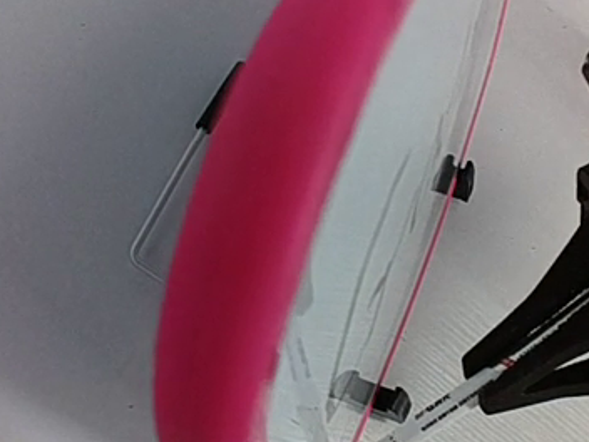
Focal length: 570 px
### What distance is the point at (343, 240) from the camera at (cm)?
about 32.3 cm

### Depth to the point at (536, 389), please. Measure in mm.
about 187 mm

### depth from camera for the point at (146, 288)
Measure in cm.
about 29.1 cm

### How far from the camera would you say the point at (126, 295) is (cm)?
about 28.7 cm

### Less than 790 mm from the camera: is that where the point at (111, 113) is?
yes

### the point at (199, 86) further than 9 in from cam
yes

